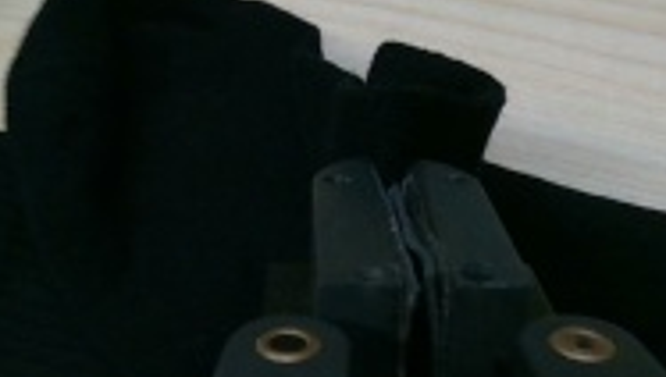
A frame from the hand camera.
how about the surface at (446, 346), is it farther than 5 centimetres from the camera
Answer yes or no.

yes

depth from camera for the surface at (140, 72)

18.6 centimetres

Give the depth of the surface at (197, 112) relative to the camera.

18.0 centimetres

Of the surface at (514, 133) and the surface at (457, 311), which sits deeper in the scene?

the surface at (514, 133)

